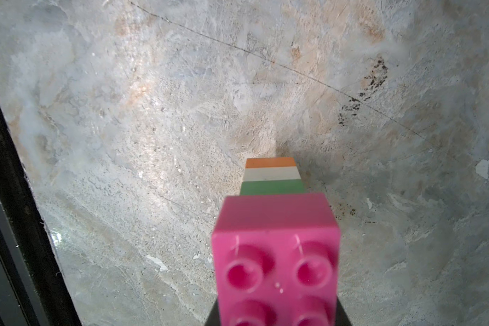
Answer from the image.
Do you know how far the fingertips are from the pink brick located at (277, 263)? About 4.6 cm straight-line.
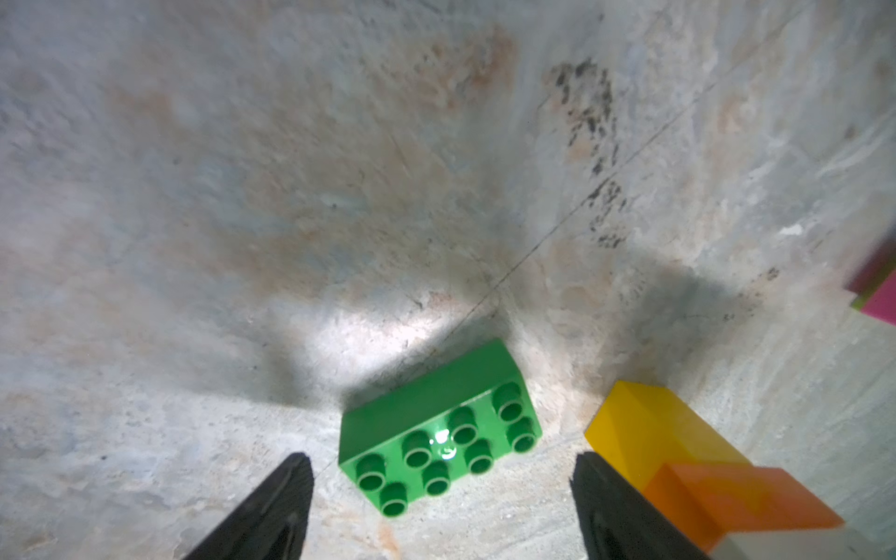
Do you know how far the fingertips are from the orange brick located at (727, 500)? About 8.4 cm straight-line.
